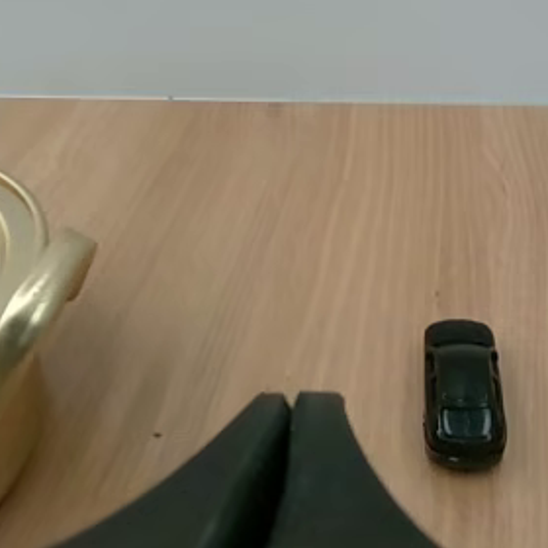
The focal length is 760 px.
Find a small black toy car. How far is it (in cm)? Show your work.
Position in the image: (466, 427)
Edges: (425, 394), (502, 394)
Span in the image = 502 − 425 = 77 px
Physical span ≈ 2.6 cm
Depth = focal length × physical span / span in the image = 760 × 2.6 / 77 = 25.7 cm
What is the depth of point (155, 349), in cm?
31.1
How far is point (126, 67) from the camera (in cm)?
48.9
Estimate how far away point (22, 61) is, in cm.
49.2
